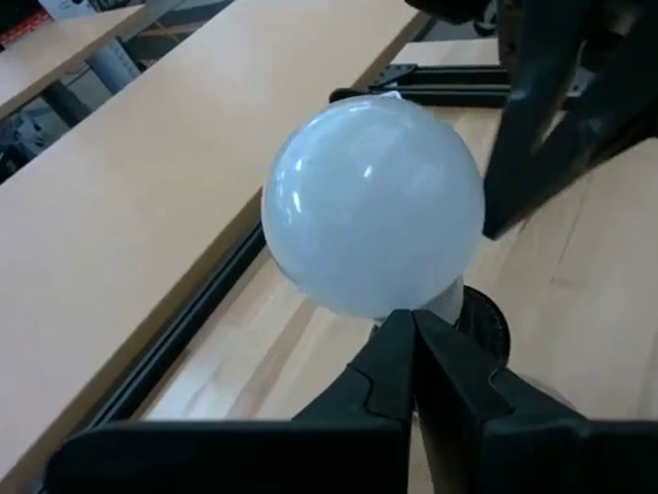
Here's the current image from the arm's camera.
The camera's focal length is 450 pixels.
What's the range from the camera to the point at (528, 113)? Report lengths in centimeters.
12.7 centimeters or so.

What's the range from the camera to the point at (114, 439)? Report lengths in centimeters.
3.5 centimeters or so.

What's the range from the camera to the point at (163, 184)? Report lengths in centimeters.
78.1 centimeters or so.

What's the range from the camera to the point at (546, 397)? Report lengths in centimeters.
6.1 centimeters or so.

